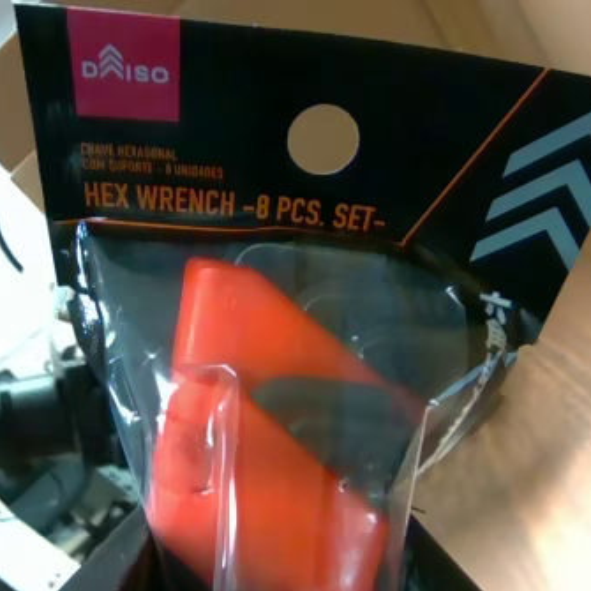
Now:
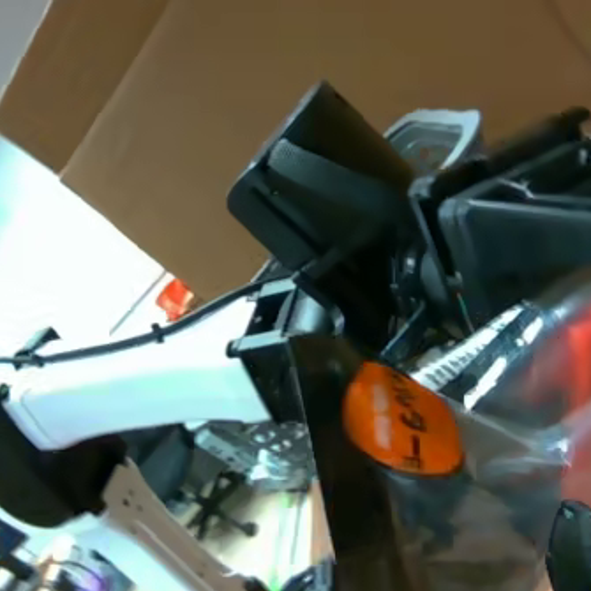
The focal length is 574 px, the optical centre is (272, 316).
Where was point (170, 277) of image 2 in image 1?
hidden
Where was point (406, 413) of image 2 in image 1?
moved
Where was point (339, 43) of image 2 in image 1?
hidden
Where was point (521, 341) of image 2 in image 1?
moved
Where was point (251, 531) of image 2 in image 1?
hidden
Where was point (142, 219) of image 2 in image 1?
hidden
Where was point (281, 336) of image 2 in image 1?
hidden
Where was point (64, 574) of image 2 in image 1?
out of view
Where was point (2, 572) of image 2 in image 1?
out of view
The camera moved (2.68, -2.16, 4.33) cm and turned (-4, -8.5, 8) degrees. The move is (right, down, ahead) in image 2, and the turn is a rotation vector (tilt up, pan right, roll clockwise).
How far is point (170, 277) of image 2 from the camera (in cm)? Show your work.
Match in image 1: hidden, so can't triangulate
Estimated depth ≈ 280.5 cm
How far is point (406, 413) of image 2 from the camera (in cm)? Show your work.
Match in image 1: it moved, so can't triangulate
Estimated depth ≈ 9.5 cm
